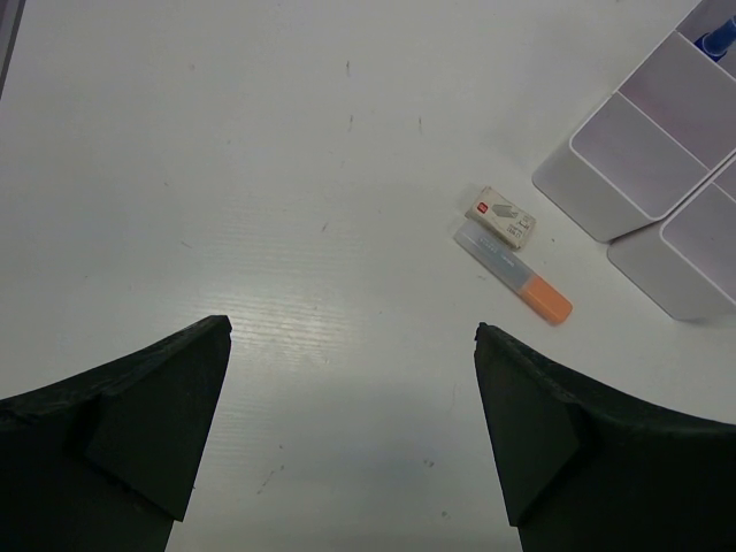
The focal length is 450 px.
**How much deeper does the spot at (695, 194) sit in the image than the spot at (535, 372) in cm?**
23.2 cm

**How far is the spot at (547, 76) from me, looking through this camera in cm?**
43.9 cm

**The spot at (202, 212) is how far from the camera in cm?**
38.2 cm

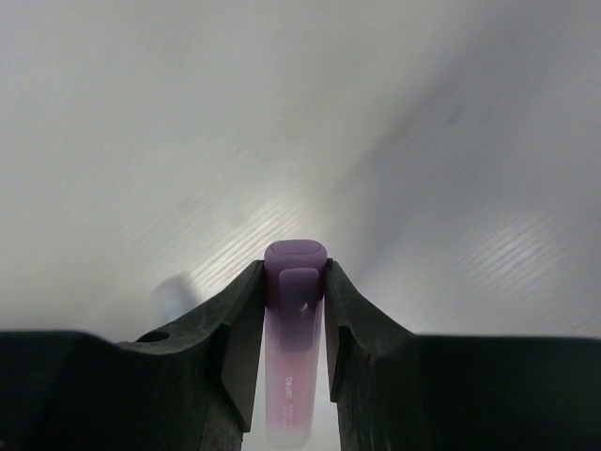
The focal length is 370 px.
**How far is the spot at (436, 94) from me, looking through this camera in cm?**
20.6 cm

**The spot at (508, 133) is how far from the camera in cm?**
20.6 cm

